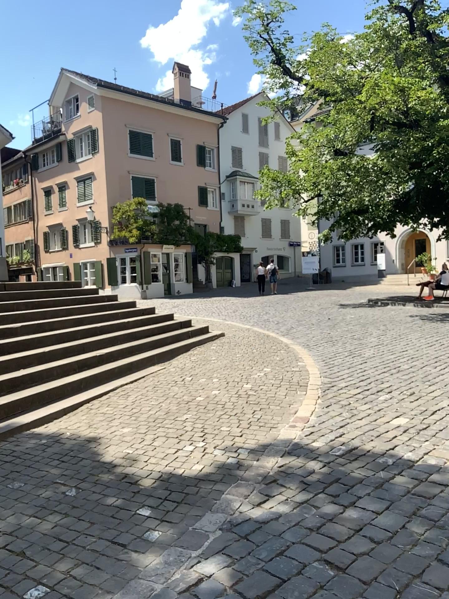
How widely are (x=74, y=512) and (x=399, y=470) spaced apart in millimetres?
2222

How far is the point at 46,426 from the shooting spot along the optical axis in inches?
184

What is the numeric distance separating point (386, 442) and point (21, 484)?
2.84 metres

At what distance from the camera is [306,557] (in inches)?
101

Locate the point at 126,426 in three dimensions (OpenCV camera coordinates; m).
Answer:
(-0.93, 1.20, 4.68)

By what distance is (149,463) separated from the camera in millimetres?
3871

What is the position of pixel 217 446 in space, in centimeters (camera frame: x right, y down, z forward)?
(-7, 125, 419)

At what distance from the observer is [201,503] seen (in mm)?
3223

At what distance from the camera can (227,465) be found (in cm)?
381

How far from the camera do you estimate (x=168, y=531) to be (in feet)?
9.48

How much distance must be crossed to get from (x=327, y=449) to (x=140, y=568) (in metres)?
1.97

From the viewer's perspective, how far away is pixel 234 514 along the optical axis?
10.0ft

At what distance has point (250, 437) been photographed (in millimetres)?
4383

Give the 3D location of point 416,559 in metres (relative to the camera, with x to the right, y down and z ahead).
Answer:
(0.96, 1.32, 2.52)

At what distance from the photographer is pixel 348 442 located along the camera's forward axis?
4.18 metres
